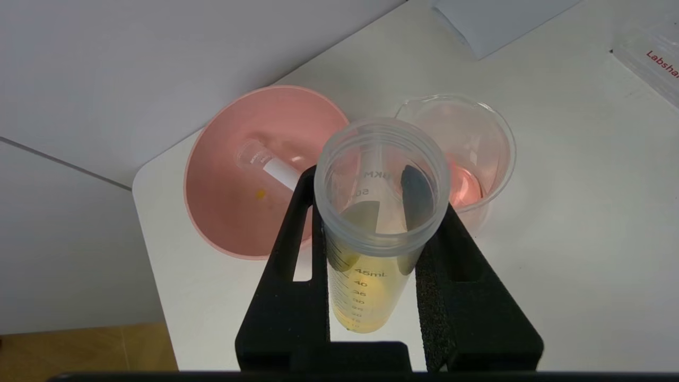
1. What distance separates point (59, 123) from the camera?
That's 0.306 m.
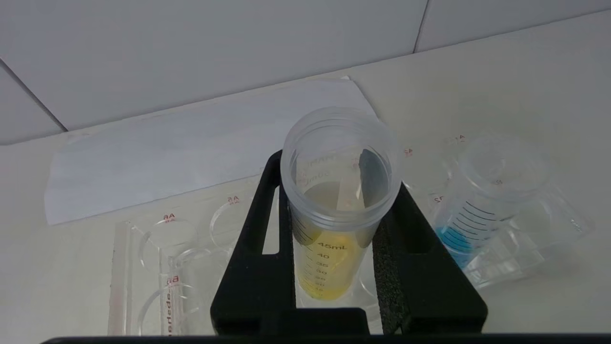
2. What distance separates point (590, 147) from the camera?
That's 0.280 m.
